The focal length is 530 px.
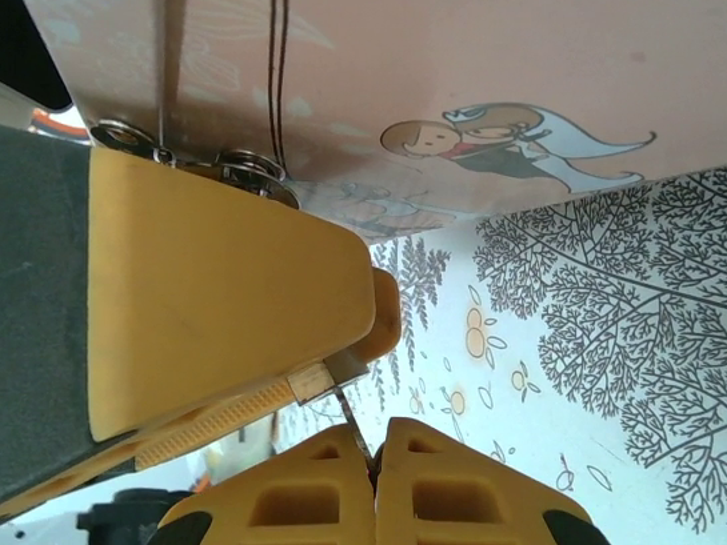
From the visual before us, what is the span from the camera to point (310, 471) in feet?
0.244

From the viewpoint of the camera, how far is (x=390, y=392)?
0.238m

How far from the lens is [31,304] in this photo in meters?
0.066

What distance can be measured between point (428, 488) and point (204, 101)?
0.061 meters

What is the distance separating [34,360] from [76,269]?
1.2cm

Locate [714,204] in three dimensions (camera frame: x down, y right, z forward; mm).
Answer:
(-13, 67, 99)

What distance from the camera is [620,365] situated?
11.8 centimetres

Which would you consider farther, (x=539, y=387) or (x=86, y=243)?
(x=539, y=387)

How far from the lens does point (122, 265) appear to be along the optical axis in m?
0.065

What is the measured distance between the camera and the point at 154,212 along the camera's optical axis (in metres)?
0.066

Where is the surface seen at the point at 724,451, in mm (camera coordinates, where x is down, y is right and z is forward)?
(33, 67, 95)

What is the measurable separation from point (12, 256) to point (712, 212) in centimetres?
11.7

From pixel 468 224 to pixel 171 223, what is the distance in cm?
13.0

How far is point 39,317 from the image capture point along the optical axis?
0.216ft

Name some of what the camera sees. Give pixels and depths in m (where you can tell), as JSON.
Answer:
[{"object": "padlock", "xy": [312, 380], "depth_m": 0.081}, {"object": "key", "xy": [346, 405]}]

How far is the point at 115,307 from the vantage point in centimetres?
6.4

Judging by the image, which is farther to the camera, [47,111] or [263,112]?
[47,111]

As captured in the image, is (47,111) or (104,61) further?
(47,111)
